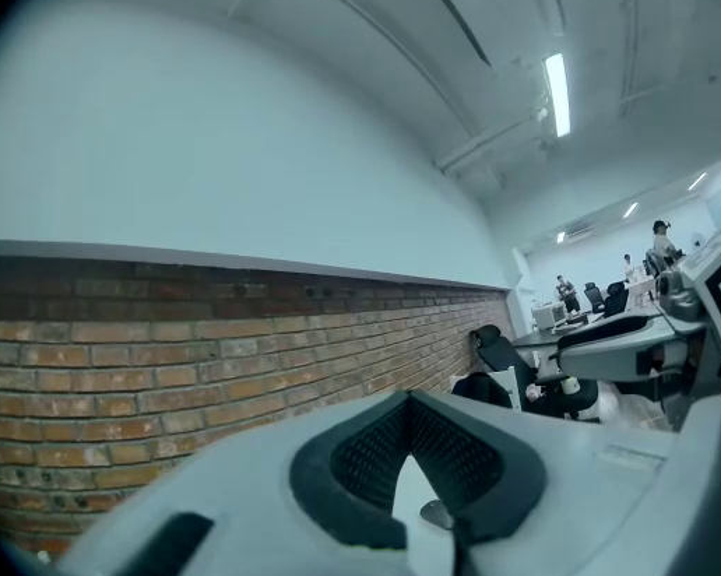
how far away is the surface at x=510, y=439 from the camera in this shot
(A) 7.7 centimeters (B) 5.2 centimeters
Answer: B
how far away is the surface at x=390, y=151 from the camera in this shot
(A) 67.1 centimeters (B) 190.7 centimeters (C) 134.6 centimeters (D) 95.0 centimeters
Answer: C
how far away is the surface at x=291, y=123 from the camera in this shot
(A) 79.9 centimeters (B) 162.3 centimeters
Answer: A
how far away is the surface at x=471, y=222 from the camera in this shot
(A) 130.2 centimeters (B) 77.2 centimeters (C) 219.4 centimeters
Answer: C
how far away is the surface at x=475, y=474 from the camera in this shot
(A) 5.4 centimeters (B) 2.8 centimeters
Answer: A
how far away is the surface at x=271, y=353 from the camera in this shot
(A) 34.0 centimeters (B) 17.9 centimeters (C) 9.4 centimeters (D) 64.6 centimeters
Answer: D
